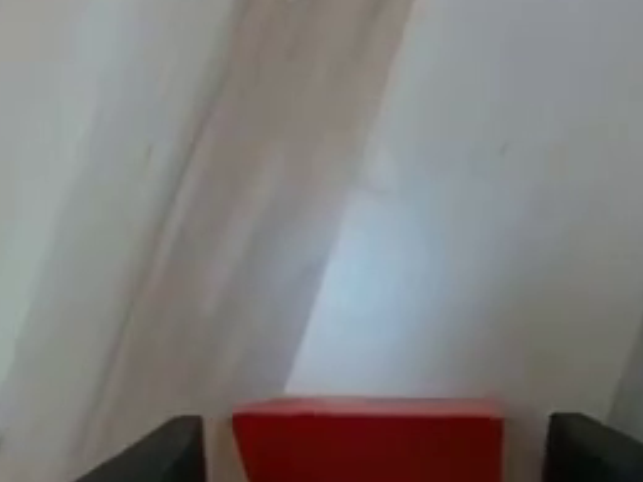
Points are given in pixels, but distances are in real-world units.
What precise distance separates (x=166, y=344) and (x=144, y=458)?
3.1cm

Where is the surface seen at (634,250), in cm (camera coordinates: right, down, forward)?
(4.1, 0.2, 10.7)

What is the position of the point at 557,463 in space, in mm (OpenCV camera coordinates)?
(30, 28, 100)

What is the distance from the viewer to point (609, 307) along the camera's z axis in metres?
0.107

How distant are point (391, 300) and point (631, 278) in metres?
0.032

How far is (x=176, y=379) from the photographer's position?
0.382ft

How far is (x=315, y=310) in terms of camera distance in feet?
0.374

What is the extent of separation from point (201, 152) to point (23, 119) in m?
0.030

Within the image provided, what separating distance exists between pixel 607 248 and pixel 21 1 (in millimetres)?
96

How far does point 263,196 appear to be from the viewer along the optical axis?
0.385 ft

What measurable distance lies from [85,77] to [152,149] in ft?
0.053

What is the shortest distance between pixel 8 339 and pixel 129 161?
3.3 centimetres

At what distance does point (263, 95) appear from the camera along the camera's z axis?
11.9 cm

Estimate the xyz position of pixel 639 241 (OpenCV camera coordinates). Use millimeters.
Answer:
(42, 0, 107)

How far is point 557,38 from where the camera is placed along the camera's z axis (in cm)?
11.3

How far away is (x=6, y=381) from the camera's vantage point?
0.121m

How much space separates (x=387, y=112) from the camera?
0.379ft

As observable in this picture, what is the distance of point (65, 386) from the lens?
0.119 m
